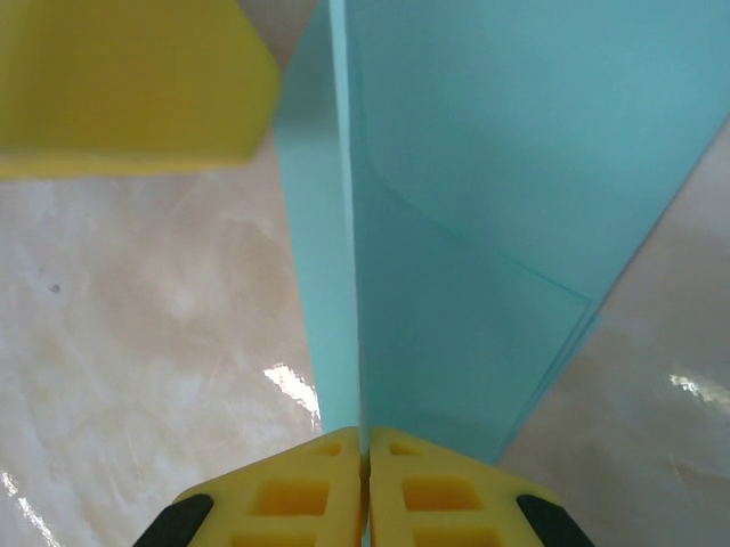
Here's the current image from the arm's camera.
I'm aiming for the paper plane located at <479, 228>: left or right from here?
right
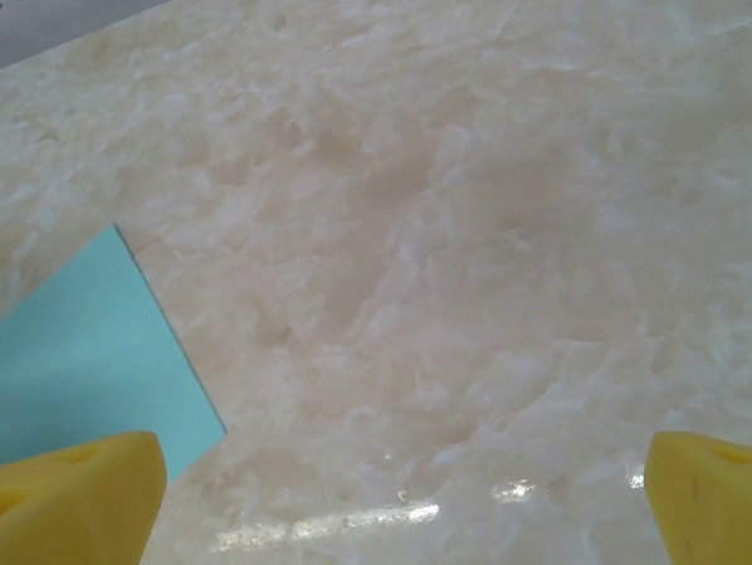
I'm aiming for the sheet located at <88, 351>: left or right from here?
left
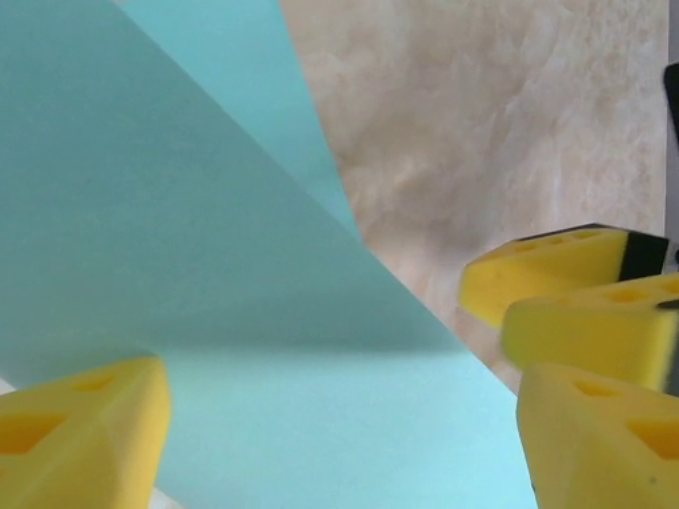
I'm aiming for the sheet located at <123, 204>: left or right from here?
left
